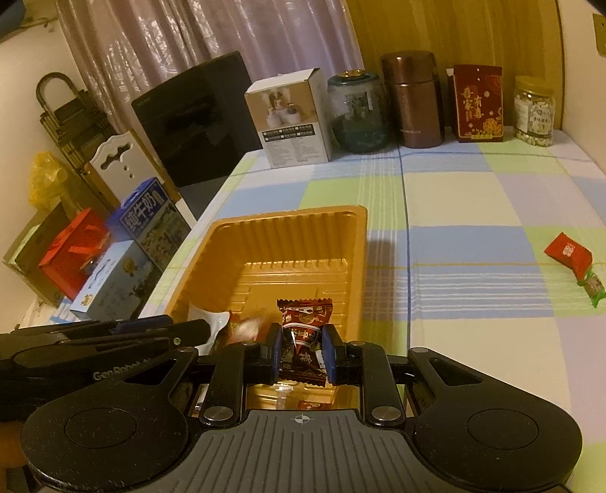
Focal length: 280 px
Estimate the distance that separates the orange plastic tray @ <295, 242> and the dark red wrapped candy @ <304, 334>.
0.240 m.
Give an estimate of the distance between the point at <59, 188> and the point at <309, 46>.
1.633 m.
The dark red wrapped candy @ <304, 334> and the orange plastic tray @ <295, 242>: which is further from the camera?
The orange plastic tray.
